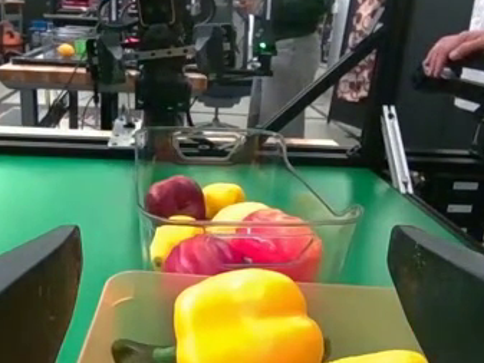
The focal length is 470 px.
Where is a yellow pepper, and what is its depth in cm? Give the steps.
Pixel: (247, 335)
Endpoints: (177, 356), (317, 328)
Apparent size = √((317 - 177)² + (356 - 328)²) = 143 px
Physical size ≈ 7.6 cm
Distance from the camera = focal length × physical size / apparent size = 470 × 7.6 / 143 = 25.0 cm
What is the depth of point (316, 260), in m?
0.359
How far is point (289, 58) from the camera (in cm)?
191.2
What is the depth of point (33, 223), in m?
0.528
